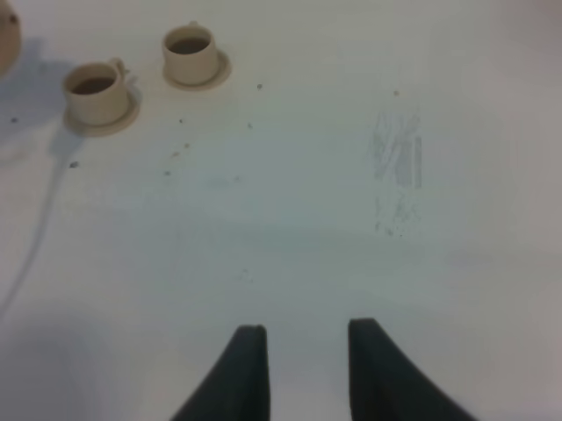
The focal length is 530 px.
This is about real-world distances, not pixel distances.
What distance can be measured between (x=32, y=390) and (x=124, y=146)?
24.1 centimetres

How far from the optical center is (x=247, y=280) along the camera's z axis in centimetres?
42.5

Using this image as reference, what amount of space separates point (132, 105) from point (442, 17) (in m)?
0.38

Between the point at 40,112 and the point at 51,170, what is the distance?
0.09 meters

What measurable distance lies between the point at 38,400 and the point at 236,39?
1.429 feet

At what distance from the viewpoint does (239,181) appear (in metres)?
0.49

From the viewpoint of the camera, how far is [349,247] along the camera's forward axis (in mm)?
441

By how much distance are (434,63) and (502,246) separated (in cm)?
24.6

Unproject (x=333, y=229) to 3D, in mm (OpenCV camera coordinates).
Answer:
(43, 15, 454)

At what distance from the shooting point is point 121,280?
1.404 feet

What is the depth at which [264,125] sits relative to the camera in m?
0.54

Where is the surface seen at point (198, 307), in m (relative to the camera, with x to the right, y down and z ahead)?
(-0.065, 0.074, 0.411)

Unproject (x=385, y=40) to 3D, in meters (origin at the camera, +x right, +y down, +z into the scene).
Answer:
(0.118, -0.197, 0.621)

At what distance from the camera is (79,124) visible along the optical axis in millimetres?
541

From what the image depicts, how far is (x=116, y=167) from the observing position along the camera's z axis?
1.657 feet

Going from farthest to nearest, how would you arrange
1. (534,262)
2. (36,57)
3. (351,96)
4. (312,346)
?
(36,57), (351,96), (534,262), (312,346)

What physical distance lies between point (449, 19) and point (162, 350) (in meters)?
0.51

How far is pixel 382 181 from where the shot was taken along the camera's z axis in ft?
1.59

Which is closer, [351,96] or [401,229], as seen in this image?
[401,229]

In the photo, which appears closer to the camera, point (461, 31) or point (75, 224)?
point (75, 224)

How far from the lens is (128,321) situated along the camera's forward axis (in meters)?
0.41

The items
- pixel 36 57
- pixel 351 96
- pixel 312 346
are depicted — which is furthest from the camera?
pixel 36 57
